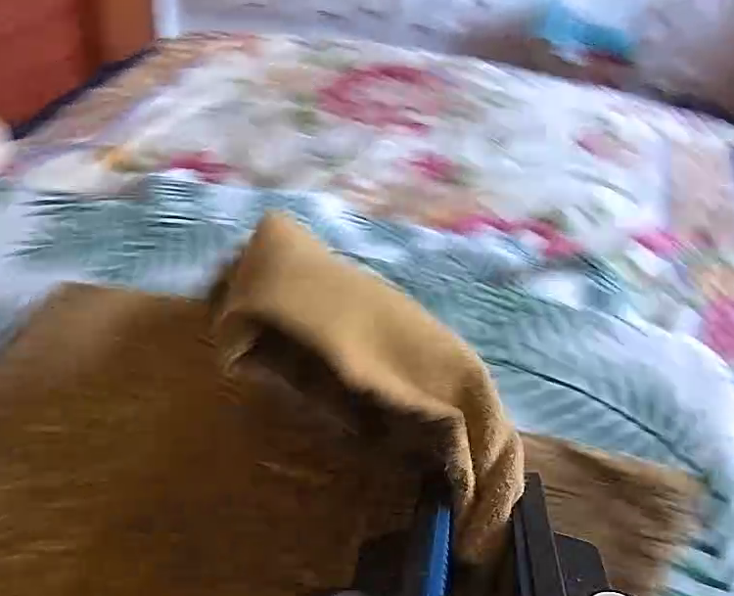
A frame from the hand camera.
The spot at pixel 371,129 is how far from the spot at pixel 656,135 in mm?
Just about 545 millimetres.
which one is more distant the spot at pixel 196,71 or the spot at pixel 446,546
My answer is the spot at pixel 196,71.
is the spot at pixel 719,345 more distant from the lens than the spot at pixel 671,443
yes
